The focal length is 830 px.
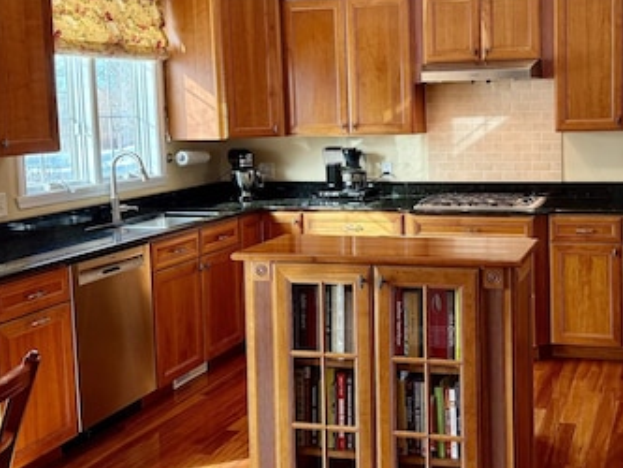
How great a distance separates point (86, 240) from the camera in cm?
411

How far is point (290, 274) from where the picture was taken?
2.76 metres

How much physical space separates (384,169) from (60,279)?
8.41ft

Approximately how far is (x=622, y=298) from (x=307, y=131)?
2273 millimetres

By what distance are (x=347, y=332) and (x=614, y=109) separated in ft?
8.76

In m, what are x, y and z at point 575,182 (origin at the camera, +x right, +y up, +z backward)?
(1.66, 0.32, -5.09)

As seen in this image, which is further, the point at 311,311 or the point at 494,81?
the point at 494,81

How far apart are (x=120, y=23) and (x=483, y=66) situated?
6.92 feet

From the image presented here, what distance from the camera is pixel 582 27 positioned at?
4581 millimetres

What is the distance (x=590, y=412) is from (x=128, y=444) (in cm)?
213

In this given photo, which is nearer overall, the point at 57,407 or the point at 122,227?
the point at 57,407

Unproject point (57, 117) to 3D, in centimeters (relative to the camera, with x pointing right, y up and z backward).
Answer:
(-118, 55, -407)

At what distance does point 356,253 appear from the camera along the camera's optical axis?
2676 mm

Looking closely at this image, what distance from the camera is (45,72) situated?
3962mm

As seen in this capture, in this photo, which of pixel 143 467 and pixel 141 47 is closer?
pixel 143 467

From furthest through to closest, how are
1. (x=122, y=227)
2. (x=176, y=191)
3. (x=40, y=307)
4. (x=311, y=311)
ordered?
(x=176, y=191) → (x=122, y=227) → (x=40, y=307) → (x=311, y=311)

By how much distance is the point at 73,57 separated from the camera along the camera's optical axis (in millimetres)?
4727

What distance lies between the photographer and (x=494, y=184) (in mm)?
5299

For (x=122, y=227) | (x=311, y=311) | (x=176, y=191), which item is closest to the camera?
(x=311, y=311)

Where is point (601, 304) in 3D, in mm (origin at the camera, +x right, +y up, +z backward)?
(1631, -399, -4547)

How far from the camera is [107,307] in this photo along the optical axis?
13.0 ft

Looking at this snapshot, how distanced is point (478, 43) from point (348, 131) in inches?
39.8

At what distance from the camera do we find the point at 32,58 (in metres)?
3.88
